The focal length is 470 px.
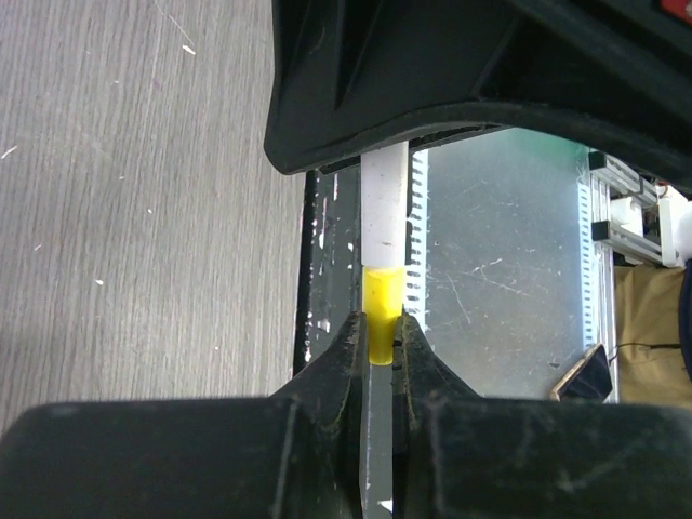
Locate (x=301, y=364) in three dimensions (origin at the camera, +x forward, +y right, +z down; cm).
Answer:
(34.2, -3.2, 7.6)

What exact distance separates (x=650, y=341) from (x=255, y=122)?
0.86 m

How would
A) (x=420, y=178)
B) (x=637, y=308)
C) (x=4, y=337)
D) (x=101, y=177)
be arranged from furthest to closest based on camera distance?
(x=637, y=308) → (x=420, y=178) → (x=101, y=177) → (x=4, y=337)

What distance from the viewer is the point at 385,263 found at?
0.436 ft

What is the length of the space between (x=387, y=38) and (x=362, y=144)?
2.4 centimetres

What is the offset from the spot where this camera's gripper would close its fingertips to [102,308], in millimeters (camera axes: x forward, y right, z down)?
(116, -142, 8)

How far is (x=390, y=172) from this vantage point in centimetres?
12.3

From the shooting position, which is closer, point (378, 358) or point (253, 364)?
point (378, 358)

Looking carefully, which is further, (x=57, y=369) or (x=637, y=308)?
(x=637, y=308)

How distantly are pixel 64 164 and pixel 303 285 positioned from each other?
0.17 metres

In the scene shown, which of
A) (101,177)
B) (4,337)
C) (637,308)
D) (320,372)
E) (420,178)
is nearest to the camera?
(320,372)

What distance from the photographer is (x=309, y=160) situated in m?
0.13

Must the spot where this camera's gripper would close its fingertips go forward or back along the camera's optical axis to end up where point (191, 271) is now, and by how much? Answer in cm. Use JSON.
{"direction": "forward", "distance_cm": 15.0}

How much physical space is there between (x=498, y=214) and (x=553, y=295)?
14.7 centimetres

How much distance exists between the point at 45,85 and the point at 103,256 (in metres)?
0.09

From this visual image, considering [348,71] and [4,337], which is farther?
[4,337]

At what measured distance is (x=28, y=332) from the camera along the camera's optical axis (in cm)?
24.4

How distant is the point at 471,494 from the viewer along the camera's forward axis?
0.03 meters

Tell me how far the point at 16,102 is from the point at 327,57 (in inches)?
8.43

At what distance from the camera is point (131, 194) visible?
281 millimetres

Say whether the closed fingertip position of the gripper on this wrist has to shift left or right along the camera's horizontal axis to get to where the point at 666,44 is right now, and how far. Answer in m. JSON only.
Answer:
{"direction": "right", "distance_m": 0.030}

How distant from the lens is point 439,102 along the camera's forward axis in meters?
0.09

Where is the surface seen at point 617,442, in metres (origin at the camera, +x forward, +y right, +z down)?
(0.031, 0.019, 0.013)

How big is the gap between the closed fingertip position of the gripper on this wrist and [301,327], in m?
0.20

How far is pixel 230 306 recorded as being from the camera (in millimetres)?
312

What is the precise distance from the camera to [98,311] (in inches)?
10.39

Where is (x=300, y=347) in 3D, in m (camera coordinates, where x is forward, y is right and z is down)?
(0.343, -0.033, 0.064)
